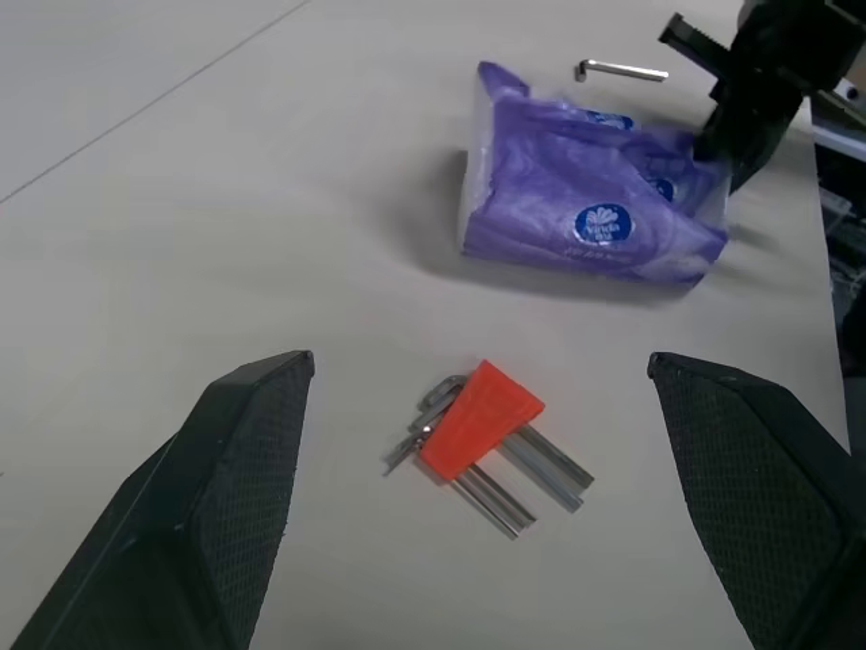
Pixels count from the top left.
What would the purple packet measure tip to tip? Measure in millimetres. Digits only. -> 125
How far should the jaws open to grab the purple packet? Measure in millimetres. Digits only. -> 78
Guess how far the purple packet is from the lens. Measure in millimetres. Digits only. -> 248
